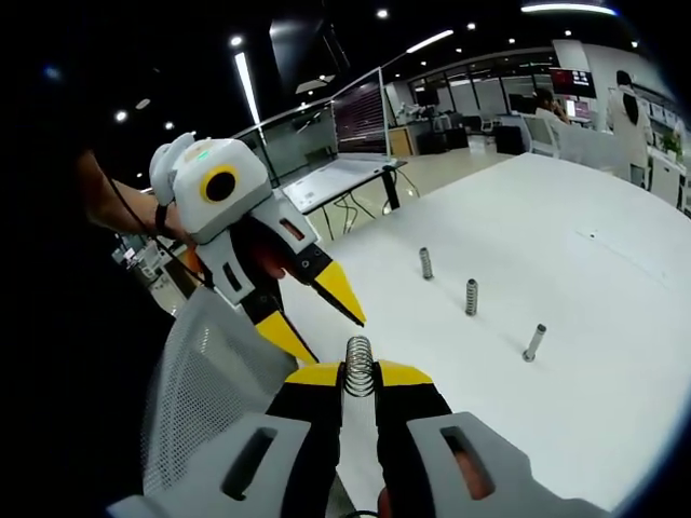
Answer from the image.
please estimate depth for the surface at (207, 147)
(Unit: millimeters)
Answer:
roughly 114 millimeters
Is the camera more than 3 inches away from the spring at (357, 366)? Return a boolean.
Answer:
true
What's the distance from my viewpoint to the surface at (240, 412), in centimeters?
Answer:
roughly 21.0 centimeters
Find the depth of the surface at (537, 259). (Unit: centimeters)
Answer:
roughly 30.3 centimeters
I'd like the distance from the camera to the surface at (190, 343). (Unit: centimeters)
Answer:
roughly 21.2 centimeters
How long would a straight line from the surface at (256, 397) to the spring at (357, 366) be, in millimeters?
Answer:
roughly 220 millimeters
